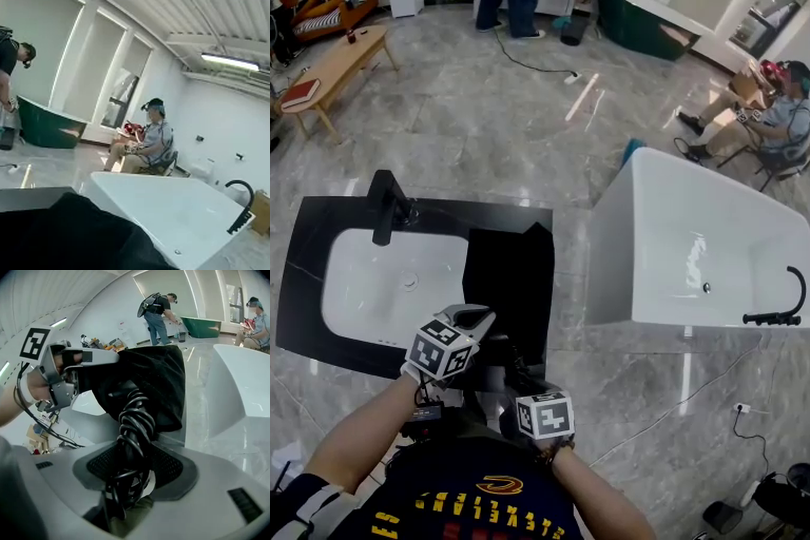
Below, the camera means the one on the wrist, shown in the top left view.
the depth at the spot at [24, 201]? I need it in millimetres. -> 269 millimetres
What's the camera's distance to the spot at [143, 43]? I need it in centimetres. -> 433.5 centimetres
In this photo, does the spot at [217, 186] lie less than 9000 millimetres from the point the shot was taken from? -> Yes
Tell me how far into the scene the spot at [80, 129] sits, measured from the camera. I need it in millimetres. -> 3265 millimetres
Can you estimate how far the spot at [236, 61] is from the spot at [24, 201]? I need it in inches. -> 153.2 inches
